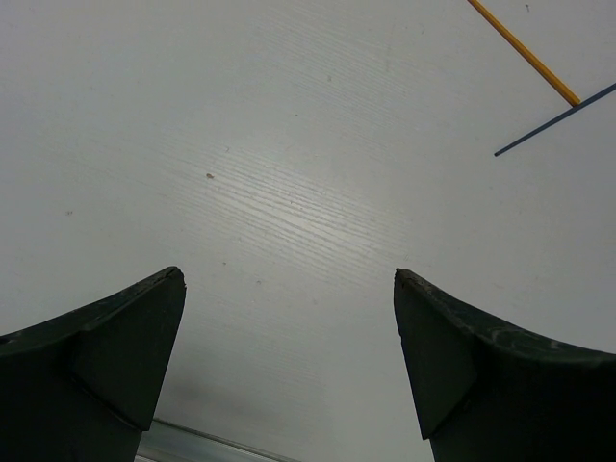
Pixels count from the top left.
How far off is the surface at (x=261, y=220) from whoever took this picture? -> 34.4 cm
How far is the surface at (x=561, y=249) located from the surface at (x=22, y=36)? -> 55.7 cm
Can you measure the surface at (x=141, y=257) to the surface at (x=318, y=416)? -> 20.7 cm
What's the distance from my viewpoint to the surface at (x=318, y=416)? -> 33.2 cm
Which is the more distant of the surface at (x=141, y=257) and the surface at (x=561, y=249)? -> the surface at (x=561, y=249)
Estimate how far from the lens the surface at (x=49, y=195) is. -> 31.5 cm
